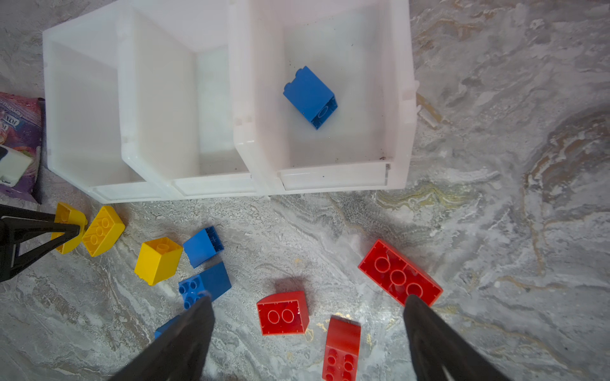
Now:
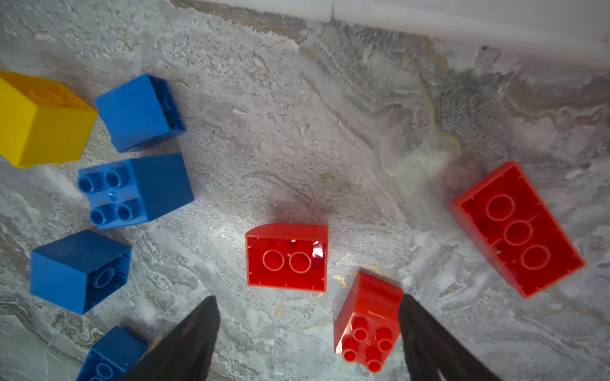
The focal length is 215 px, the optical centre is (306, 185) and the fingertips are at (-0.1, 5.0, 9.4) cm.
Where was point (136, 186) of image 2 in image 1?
[203, 285]
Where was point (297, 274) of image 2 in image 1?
[287, 323]
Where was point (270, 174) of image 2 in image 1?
[268, 264]
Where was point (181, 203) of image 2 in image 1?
[225, 290]
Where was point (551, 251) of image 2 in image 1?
[421, 285]
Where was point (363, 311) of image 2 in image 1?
[332, 344]
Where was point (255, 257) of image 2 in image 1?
[264, 316]
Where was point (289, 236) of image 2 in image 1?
[279, 300]
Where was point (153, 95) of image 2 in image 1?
[207, 237]
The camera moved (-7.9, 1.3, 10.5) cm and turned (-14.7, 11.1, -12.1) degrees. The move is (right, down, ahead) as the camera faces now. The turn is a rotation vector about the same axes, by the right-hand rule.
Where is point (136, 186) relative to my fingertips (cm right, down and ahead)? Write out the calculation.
Same point in image 1: (203, 285)
Lens distortion: small, but non-square pixels can throw off triangulation
Estimated depth ≈ 10.9 cm
Right of the camera = (x - centre x) × depth / focal length = (136 - 306) × 10.9 / 215 = -8.6 cm
Down from the camera = (y - centre y) × depth / focal length = (186 - 185) × 10.9 / 215 = 0.1 cm
Offset = (right, down, depth) - fingertips = (-8.6, 0.1, 10.9) - (-0.1, 5.0, 9.4) = (-8.5, -4.9, 1.5) cm
Between the fingers? no
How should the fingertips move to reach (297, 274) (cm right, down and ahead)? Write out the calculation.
Same point in image 1: (287, 323)
Lens distortion: small
Without the rotation = (287, 323) rotated by (14.7, -11.1, 12.1) degrees = (227, 249)
Disparity in x = 227 - 297 = -70 px
Pixels from centre = 227 - 306 = -79 px
Depth = (focal length × move right - pixels from centre × move ahead) / disparity = (215 × (-7.9) - (-79) × 10.5) / (-70) = (-1698.5 - (-829.5)) / (-70) = -869 / (-70) = 12.4 cm
Right of the camera ≈ -0.5 cm
Down from the camera ≈ 4.8 cm
Offset = (right, down, depth) - fingertips = (-0.5, 4.8, 12.4) - (-0.1, 5.0, 9.4) = (-0.4, -0.2, 3.0) cm
Between the fingers? no
